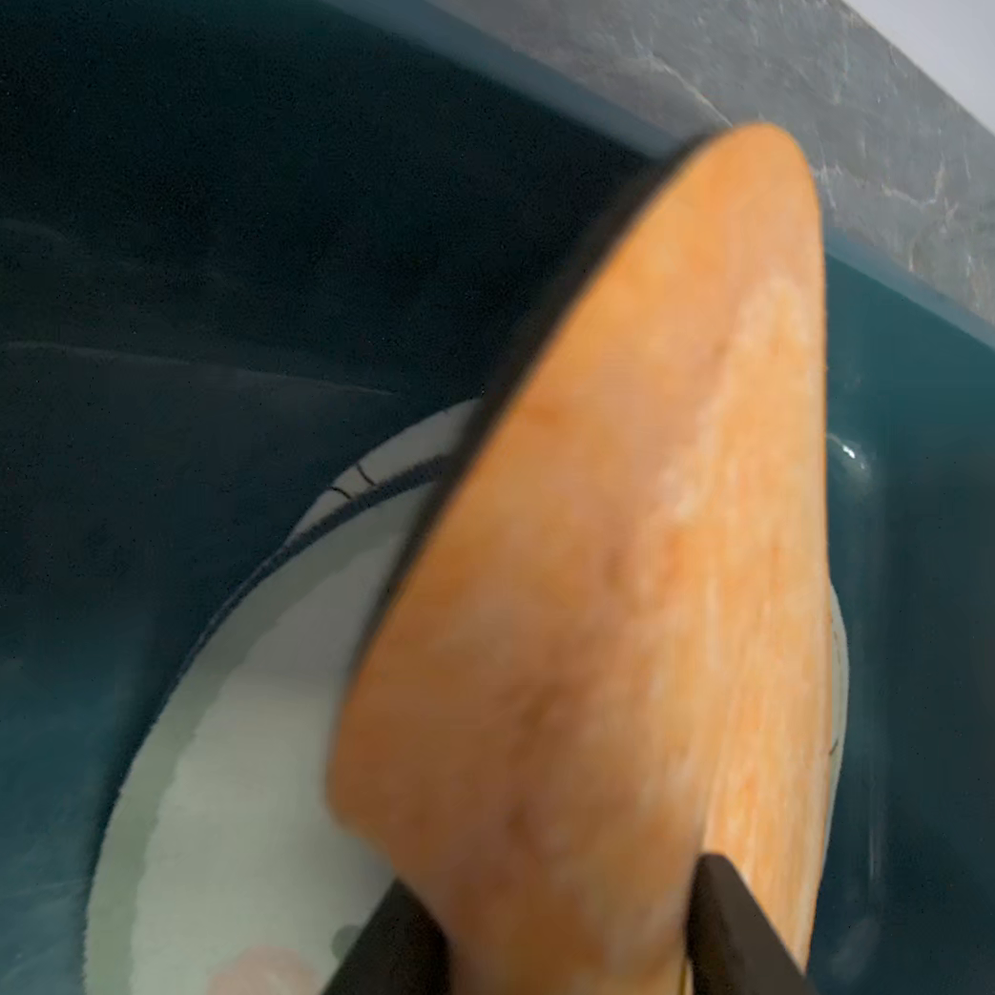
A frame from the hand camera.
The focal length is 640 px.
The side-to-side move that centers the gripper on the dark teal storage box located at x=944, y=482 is 16cm to the right.
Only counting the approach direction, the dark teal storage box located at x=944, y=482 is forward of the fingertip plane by 17cm.
